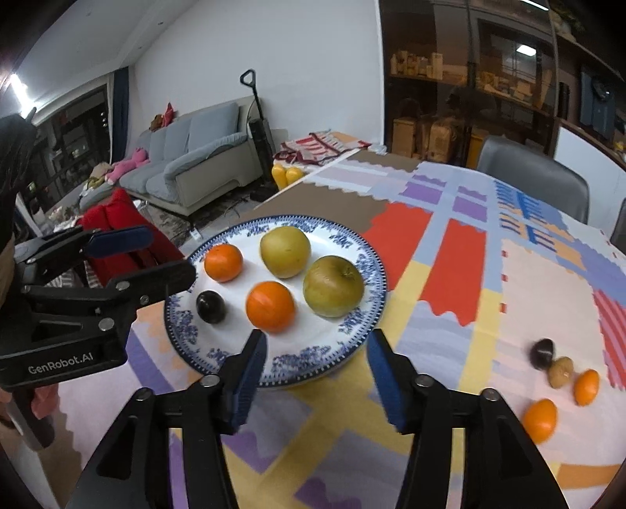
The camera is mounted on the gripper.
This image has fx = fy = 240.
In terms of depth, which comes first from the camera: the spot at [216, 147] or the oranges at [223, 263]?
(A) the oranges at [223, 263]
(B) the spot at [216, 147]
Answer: (A) the oranges at [223, 263]
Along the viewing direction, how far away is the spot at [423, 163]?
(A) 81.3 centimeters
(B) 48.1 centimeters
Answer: (B) 48.1 centimeters
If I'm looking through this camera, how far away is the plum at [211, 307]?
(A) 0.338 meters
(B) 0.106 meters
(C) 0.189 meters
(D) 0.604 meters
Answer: (C) 0.189 meters
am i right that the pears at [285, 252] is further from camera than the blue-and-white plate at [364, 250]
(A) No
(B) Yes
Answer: (A) No
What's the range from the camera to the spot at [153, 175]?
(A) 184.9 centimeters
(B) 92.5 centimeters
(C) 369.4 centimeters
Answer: (A) 184.9 centimeters
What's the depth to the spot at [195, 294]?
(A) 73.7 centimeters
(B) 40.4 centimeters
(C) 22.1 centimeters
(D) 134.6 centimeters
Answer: (C) 22.1 centimeters
